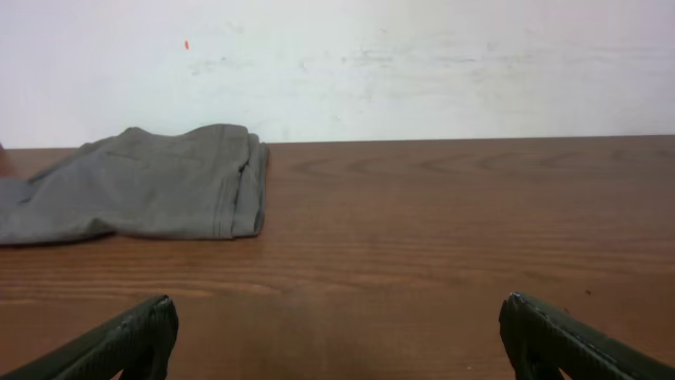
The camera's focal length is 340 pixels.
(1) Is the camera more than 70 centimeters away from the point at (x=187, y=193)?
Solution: Nope.
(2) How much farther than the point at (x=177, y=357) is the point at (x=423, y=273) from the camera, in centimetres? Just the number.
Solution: 7.3
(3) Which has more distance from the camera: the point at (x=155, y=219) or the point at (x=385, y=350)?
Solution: point at (x=155, y=219)
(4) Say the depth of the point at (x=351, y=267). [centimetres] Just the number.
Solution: 35.0
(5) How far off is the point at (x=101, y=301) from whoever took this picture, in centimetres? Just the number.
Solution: 31.4
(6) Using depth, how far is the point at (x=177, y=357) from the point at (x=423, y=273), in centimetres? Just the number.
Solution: 22.8
